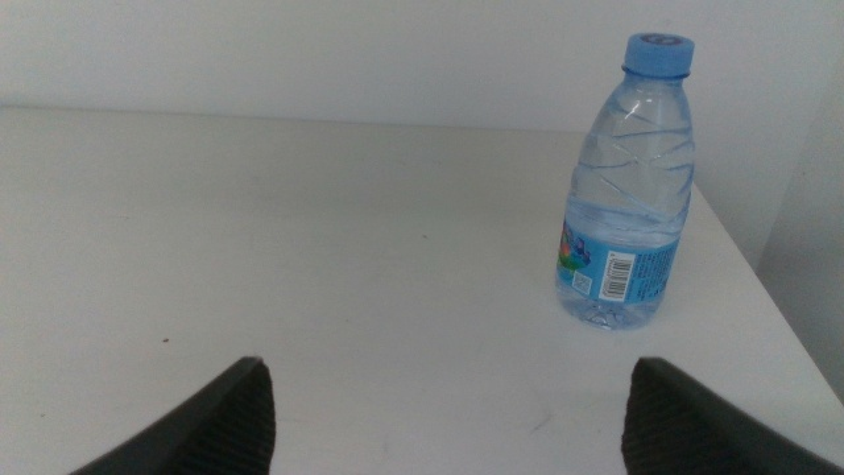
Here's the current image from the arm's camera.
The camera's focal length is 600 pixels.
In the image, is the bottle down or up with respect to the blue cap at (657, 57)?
down
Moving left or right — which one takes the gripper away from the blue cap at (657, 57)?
left
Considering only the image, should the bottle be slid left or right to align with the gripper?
left
